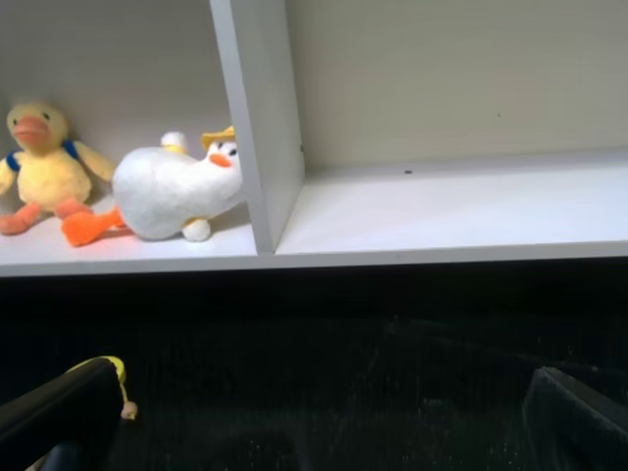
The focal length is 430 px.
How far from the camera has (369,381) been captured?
0.321 metres

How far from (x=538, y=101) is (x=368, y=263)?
25.8 centimetres

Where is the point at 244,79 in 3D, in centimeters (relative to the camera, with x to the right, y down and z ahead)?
(-4.6, -10.4, 28.6)

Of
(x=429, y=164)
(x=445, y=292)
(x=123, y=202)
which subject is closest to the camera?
(x=123, y=202)

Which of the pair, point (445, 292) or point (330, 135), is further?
point (330, 135)

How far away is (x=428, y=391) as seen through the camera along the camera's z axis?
304 millimetres

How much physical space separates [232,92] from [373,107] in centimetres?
19.6

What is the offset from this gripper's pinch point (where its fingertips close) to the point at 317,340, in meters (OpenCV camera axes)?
(0.000, 0.059, 0.269)

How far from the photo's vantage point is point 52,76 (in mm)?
442

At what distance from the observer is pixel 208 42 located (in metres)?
0.413

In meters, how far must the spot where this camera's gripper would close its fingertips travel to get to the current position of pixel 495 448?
0.220

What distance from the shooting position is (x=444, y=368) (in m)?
0.322

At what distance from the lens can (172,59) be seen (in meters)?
0.423

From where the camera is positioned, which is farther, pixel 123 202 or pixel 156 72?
pixel 156 72

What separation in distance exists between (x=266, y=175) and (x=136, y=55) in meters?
0.217

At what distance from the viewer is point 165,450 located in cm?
28.9

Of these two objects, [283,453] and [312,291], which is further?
[312,291]

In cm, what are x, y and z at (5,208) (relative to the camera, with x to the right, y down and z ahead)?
(-31.8, -2.8, 44.7)

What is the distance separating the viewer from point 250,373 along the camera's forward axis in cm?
34.4

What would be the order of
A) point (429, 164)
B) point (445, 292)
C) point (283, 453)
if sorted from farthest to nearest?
point (429, 164) > point (445, 292) > point (283, 453)

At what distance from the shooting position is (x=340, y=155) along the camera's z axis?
0.465 m

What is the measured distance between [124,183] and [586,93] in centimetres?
43.3

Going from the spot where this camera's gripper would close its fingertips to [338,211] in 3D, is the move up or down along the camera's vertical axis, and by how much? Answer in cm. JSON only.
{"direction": "up", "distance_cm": 5.3}

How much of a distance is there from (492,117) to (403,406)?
297 mm

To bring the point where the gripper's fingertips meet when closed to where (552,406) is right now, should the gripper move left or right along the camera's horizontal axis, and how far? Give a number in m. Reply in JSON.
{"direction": "right", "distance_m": 0.046}

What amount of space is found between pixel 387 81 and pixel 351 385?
290mm

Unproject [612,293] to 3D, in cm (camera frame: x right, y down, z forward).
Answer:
(26.1, 5.1, 36.4)
